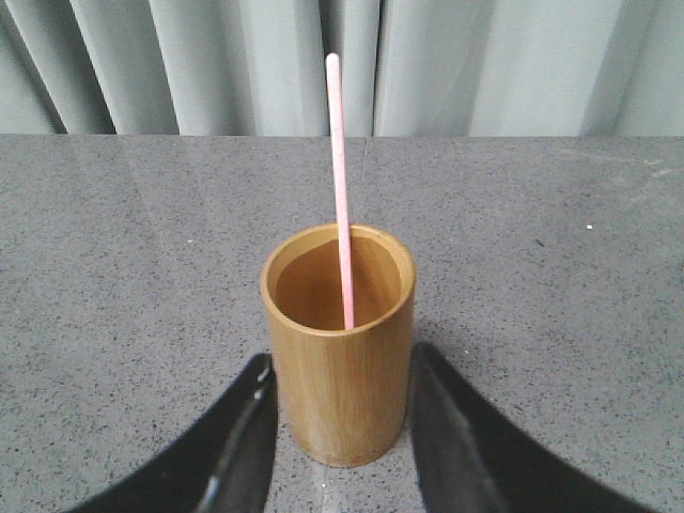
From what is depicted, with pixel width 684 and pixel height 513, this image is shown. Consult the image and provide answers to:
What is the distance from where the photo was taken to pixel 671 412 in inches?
13.56

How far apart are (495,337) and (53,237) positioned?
416mm

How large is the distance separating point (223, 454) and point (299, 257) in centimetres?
22.6

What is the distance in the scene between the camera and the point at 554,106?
60.0 centimetres

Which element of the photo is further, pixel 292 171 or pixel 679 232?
pixel 292 171

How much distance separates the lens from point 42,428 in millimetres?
356

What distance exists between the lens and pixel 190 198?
1.810ft

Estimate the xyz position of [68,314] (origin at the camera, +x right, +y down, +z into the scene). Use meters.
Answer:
(-0.220, 0.058, 0.434)

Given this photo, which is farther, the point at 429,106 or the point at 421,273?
the point at 429,106

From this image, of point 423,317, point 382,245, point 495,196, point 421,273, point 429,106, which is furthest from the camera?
point 429,106

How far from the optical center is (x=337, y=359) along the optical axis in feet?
0.815

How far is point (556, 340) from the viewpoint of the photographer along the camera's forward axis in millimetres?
392

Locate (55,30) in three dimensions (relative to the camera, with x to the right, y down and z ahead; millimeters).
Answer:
(-322, -243, 604)

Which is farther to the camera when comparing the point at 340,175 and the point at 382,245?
the point at 382,245

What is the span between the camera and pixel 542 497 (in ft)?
0.200

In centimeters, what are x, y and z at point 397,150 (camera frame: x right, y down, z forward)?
(6.7, -10.8, 60.5)

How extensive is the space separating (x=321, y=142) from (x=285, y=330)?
0.410 m

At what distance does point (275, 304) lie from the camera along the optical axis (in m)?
0.257

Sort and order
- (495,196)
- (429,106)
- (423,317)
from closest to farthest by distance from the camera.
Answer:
(423,317), (495,196), (429,106)

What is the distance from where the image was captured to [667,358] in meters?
0.376

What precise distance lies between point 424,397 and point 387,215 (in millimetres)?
425

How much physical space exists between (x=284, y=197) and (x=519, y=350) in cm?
27.7

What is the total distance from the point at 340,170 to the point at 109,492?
0.218 m
